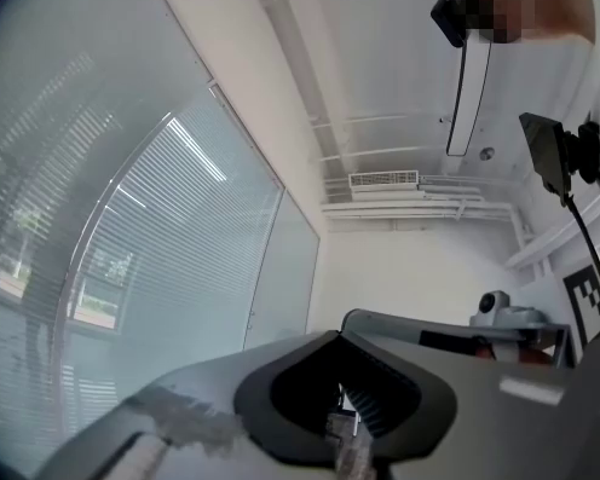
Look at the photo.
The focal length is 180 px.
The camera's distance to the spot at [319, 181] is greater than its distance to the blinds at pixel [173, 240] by 6 ft.
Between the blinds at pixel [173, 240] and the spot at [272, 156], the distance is 4 ft.
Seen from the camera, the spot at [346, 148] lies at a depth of 7 ft.
